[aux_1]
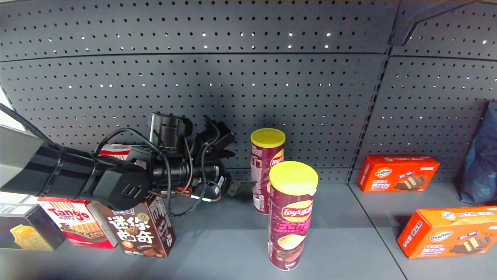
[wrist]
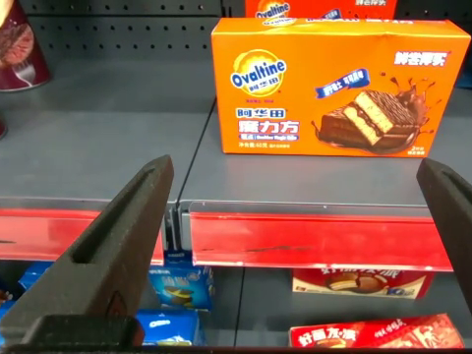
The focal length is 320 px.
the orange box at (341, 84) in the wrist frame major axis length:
17.6 cm
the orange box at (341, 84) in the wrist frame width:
10.4 cm
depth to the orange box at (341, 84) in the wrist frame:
23.7 cm
